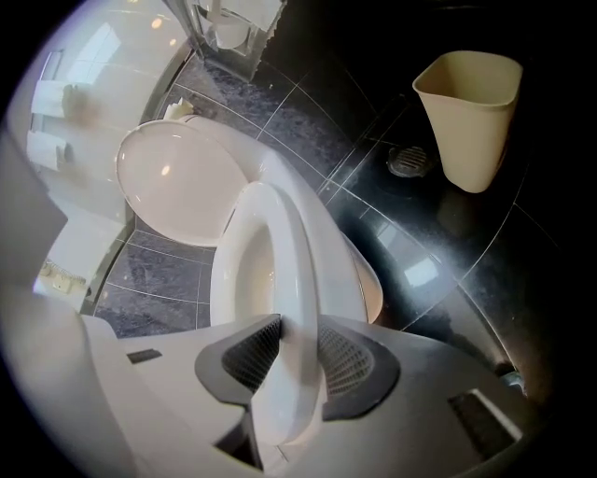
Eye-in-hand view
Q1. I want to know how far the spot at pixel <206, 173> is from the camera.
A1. roughly 0.308 m

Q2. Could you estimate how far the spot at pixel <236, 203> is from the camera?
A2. roughly 0.353 m

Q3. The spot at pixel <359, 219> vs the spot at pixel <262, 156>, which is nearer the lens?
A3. the spot at pixel <262, 156>

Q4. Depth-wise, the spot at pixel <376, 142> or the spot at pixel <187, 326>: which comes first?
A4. the spot at pixel <187, 326>

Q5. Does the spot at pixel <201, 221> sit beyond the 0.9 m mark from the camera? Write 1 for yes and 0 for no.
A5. 0

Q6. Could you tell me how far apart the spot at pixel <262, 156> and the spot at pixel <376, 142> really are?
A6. roughly 0.556 m

